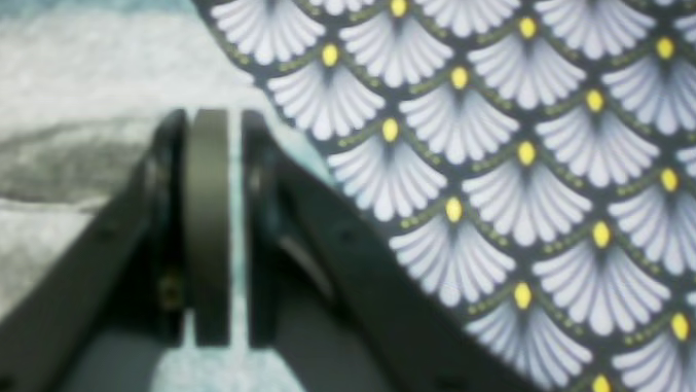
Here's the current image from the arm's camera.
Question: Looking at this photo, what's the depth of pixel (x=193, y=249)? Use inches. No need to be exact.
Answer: about 3 in

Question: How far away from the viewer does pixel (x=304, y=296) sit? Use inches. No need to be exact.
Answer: about 3 in

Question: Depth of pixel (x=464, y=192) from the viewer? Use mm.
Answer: about 172 mm

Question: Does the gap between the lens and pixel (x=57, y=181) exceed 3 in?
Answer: yes

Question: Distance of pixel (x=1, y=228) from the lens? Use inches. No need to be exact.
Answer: about 5 in

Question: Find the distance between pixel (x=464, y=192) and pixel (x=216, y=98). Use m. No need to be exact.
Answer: about 0.08 m

